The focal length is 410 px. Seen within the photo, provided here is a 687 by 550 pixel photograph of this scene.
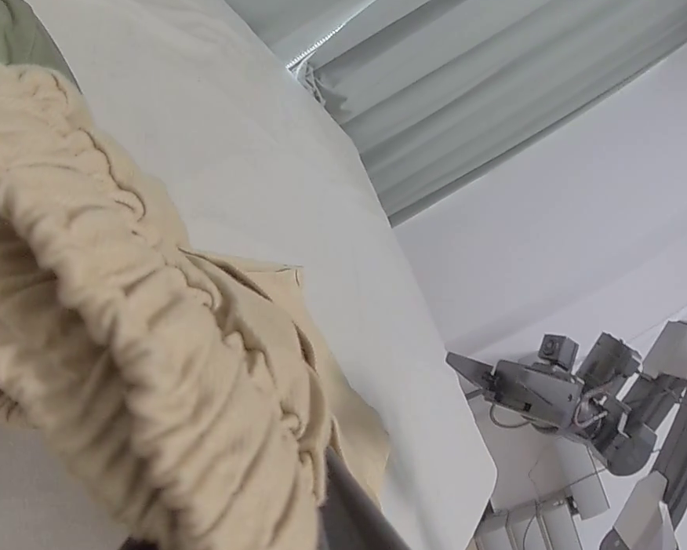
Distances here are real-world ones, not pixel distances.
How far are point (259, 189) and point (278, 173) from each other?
0.379ft

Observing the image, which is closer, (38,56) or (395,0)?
(38,56)

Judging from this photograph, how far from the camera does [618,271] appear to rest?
7.576 ft

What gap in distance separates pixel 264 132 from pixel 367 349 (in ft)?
1.332

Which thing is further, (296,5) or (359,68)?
(359,68)

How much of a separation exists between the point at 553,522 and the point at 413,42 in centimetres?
257.5

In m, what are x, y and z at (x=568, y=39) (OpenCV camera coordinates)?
(1.102, -1.036, 1.635)

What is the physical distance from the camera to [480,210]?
234.6 centimetres

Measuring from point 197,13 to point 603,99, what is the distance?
2397 mm

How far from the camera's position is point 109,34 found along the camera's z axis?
34.6 centimetres

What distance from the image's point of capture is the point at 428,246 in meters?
2.436

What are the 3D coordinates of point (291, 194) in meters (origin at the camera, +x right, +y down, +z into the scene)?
(-0.083, -0.130, 0.647)

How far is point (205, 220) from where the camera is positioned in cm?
37.7

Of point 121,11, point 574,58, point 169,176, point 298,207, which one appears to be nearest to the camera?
point 169,176

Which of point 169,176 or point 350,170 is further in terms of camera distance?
point 350,170

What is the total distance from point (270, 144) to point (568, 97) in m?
2.054

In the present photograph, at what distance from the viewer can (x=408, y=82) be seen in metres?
1.608

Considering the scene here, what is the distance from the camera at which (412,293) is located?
4.018 ft

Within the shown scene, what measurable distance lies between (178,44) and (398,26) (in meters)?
1.144

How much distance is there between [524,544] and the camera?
215.7 cm

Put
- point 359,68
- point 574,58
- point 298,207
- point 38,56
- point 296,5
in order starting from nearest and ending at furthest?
point 38,56
point 298,207
point 296,5
point 359,68
point 574,58

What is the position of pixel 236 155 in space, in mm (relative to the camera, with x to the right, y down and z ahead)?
(-142, -161, 521)

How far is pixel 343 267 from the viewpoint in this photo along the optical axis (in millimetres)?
715
